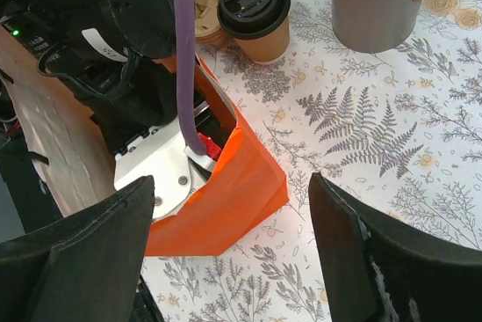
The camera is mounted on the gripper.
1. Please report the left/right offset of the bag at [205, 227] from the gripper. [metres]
0.022 m to the left.
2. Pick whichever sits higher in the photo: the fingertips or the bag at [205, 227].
The fingertips are higher in the photo.
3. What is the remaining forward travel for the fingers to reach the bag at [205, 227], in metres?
The bag at [205, 227] is 0.044 m ahead.
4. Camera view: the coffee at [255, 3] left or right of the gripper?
The answer is right.
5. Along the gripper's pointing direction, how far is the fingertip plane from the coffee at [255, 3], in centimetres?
The coffee at [255, 3]: 29.1 cm.
